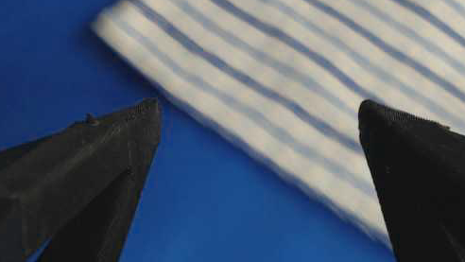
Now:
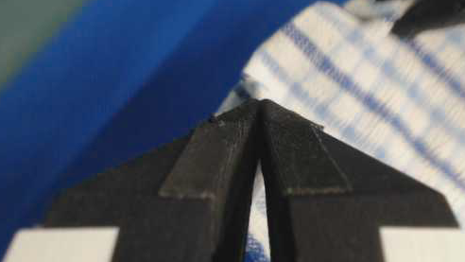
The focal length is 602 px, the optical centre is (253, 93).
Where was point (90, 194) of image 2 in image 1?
on the gripper
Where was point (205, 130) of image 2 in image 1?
on the gripper
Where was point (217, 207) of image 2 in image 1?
on the gripper
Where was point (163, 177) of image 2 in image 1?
on the gripper
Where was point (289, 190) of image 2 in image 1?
on the gripper
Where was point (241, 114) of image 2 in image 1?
on the gripper
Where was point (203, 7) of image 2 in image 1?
out of view
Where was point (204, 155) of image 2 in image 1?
on the gripper
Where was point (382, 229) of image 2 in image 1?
on the gripper
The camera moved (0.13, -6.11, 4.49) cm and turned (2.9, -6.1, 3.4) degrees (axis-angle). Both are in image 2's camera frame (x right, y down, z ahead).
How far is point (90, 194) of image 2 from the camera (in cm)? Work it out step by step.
Match in image 1: it moves with the camera, so can't triangulate
Estimated depth ≈ 9.2 cm
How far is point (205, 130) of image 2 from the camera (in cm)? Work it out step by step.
Match in image 1: it moves with the camera, so can't triangulate
Estimated depth ≈ 12.8 cm
